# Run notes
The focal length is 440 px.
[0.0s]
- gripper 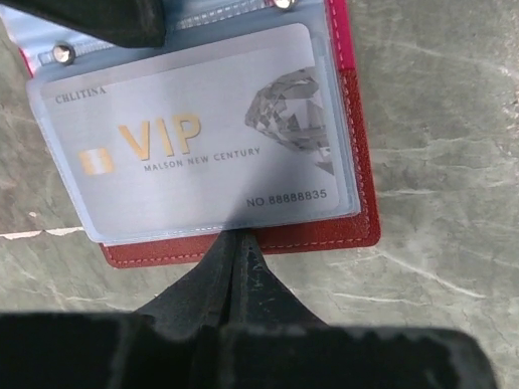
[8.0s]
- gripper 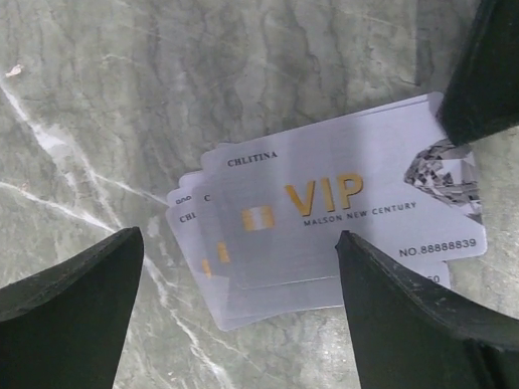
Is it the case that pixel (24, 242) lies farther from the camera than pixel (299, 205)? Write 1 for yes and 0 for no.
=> 1
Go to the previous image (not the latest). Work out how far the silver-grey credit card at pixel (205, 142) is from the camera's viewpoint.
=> Around 12.8 cm.
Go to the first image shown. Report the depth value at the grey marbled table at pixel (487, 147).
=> Around 12.6 cm.
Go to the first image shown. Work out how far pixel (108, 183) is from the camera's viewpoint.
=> Around 13.9 cm.
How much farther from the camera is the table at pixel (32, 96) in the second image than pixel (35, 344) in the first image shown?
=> 14.2 cm.
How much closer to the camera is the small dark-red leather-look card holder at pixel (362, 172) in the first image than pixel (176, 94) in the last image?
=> 3.2 cm.
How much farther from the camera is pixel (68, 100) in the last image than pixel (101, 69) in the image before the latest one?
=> 4.7 cm.
